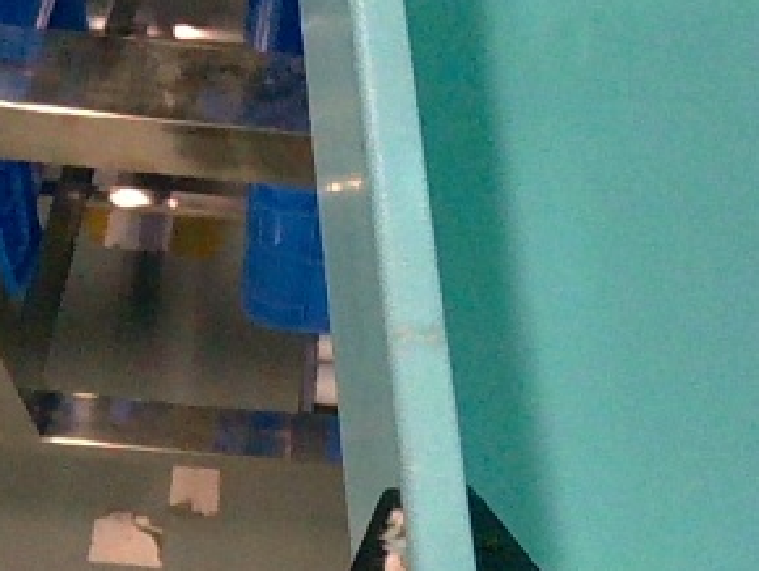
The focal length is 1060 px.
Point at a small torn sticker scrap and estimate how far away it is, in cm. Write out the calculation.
Position in the image: (126, 540)
Edges: (92, 539), (158, 539)
Size in pixels = 158 - 92 = 66 px
Real size: about 5.8 cm
Distance = focal length * real size / size in pixels = 1060 * 5.8 / 66 = 93.2 cm
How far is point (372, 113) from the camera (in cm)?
7.5
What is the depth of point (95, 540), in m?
0.946
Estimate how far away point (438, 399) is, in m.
0.079
